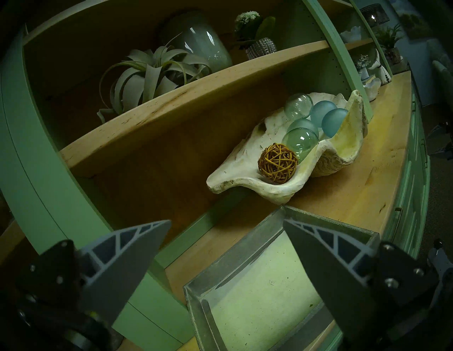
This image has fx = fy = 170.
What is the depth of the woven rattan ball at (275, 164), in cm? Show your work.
Actual size ≈ 7.9 cm
Opposite edges: (267, 177), (288, 148)
Size in pixels = √((288 − 267)² + (177 − 148)²) = 36 px
Distance = focal length × actual size / size in pixels = 170 × 7.9 / 36 = 37.3 cm
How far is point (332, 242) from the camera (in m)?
0.073
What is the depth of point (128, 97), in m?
0.285
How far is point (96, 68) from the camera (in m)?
0.403
